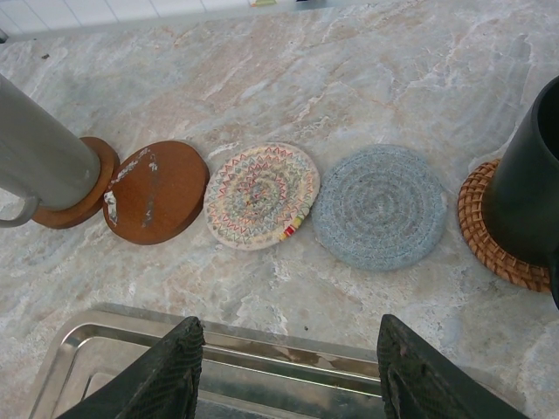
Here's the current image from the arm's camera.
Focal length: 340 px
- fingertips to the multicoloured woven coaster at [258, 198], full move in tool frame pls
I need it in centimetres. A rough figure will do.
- The hand-frame displacement from the fingertips to the multicoloured woven coaster at [258, 198] is 3 centimeters to the left, 5 centimeters down and 20 centimeters forward.
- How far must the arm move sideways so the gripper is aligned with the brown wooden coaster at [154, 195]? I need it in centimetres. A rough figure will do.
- Relative to the jaws, the side-to-side position of the brown wooden coaster at [154, 195] is 13 centimeters to the left.
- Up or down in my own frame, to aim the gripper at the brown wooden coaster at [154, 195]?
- For pointing at the brown wooden coaster at [154, 195], the required vertical shift in the end effector's frame is down.
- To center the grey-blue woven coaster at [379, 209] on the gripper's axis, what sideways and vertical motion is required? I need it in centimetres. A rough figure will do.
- Aligning the claw with the grey-blue woven coaster at [379, 209] in the gripper's frame takes 7 centimeters to the right and 4 centimeters down.
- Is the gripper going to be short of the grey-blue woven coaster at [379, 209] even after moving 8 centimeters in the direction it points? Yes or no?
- yes
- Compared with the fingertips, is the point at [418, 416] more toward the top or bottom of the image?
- The point at [418, 416] is closer to the bottom edge than the fingertips.
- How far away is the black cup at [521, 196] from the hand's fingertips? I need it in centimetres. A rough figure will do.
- Measured at the fingertips, my distance to the black cup at [521, 196] is 16 centimeters.
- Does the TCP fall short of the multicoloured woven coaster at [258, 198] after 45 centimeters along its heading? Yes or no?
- no
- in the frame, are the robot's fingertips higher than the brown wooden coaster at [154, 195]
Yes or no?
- No.
